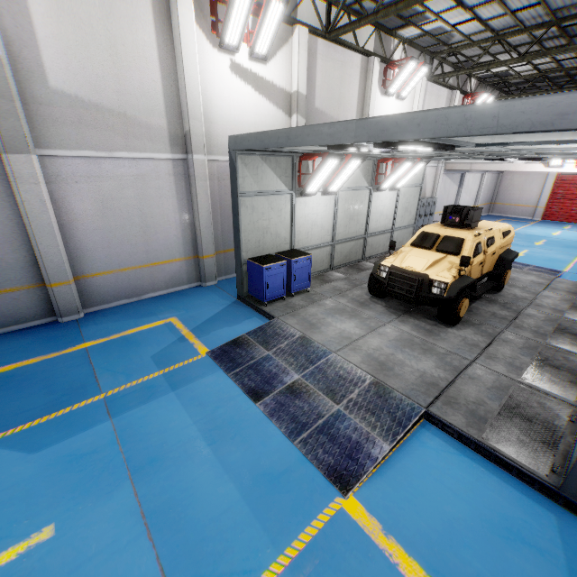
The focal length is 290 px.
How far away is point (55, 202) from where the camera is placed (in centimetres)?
690

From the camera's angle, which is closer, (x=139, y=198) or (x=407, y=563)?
(x=407, y=563)

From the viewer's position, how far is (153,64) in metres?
7.31

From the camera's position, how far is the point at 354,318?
7.55 m

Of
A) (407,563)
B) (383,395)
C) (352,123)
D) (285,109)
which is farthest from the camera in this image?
(285,109)

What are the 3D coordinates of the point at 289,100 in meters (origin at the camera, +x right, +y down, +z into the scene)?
(0.05, -6.57, 10.09)

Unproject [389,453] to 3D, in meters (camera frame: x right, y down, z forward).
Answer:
(1.48, 2.42, 4.22)

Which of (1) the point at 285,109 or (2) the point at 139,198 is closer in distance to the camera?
(2) the point at 139,198

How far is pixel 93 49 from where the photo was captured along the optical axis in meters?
6.52

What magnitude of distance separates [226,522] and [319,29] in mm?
13634

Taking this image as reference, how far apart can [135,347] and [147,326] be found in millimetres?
933

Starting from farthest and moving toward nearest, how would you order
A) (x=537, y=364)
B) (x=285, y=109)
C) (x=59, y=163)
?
(x=285, y=109)
(x=59, y=163)
(x=537, y=364)

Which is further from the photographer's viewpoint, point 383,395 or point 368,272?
point 368,272

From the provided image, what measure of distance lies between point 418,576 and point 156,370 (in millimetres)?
5098

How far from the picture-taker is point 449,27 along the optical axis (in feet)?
38.2

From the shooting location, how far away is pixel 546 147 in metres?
5.55

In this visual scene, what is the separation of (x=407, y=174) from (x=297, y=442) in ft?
34.9

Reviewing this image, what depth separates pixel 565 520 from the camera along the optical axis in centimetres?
345

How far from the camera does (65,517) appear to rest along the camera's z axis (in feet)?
11.1

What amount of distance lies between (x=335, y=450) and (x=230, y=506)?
159cm

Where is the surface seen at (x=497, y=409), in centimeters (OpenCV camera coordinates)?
(344, 200, 475)

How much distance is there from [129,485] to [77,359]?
3.56m

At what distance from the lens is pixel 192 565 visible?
3.01 m
